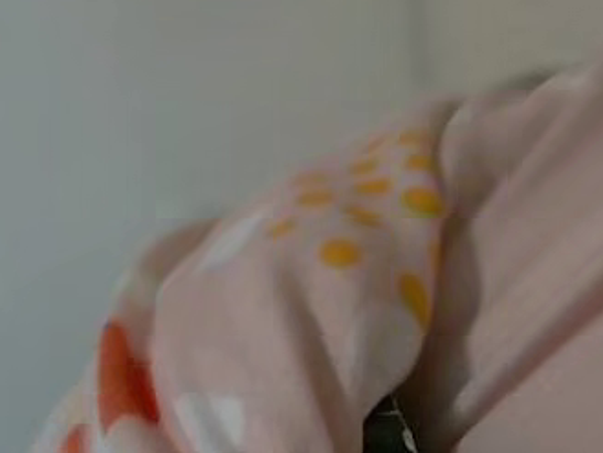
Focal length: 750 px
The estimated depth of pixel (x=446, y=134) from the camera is 139 millimeters.
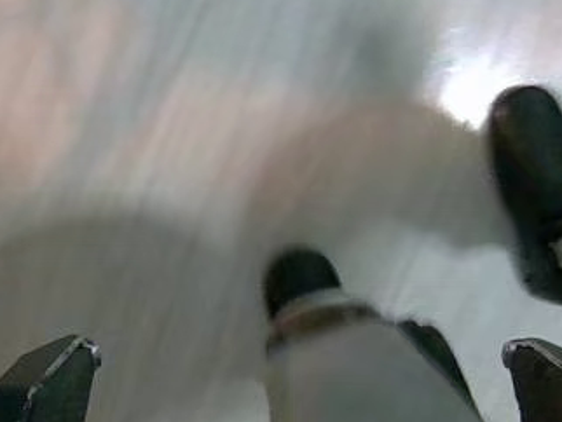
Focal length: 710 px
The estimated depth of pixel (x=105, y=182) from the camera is 605 millimeters.
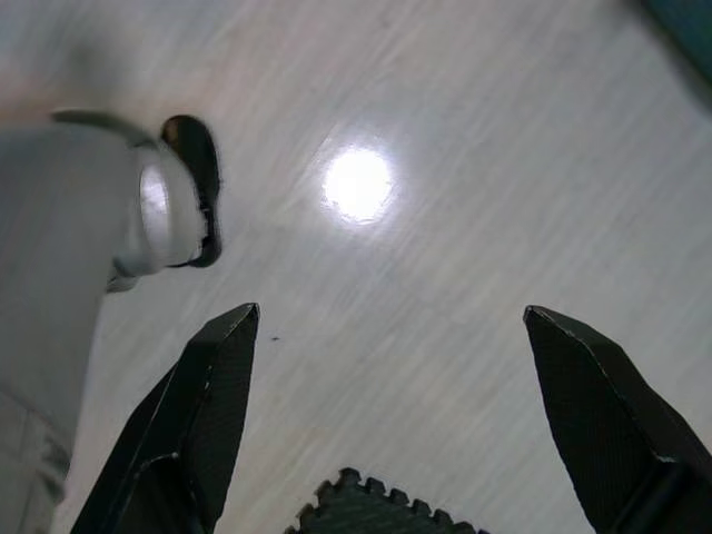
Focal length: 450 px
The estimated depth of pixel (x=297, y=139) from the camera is 583 millimeters.
